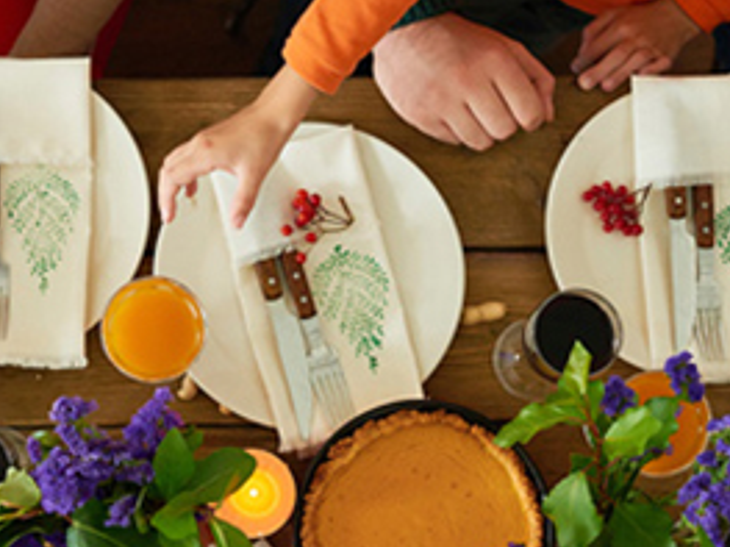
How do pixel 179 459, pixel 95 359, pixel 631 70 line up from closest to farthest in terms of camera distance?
pixel 179 459, pixel 95 359, pixel 631 70

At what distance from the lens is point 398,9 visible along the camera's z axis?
1238 millimetres

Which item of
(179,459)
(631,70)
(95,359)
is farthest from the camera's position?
(631,70)

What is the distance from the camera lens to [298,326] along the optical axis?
1181 mm

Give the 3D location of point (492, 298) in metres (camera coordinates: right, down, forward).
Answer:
(0.14, 0.03, 1.26)

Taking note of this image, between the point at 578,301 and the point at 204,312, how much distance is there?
0.39 m

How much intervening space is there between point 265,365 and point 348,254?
16 centimetres

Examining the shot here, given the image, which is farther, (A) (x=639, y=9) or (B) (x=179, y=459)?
(A) (x=639, y=9)

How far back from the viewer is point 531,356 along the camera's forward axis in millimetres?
1209

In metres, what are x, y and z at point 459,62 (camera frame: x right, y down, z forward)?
(0.10, -0.24, 1.29)

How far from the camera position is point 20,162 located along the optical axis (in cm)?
118

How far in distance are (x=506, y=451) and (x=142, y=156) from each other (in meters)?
0.52

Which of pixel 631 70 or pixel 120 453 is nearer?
pixel 120 453

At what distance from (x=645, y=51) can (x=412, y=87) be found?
0.31 metres

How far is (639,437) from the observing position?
83cm

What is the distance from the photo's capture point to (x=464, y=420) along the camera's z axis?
1.11 metres

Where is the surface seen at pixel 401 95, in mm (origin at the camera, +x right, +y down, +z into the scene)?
(37, -202, 1279)

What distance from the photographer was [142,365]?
1.10 m

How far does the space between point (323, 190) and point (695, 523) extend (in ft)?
1.84

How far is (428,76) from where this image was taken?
128cm

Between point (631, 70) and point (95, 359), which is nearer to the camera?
point (95, 359)

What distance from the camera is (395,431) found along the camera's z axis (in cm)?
110

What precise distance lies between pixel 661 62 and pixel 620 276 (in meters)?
0.32
